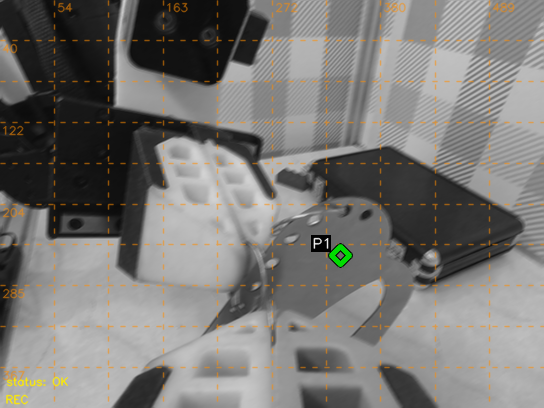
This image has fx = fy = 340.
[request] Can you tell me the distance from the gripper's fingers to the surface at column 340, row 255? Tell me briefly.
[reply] 1.4 inches.
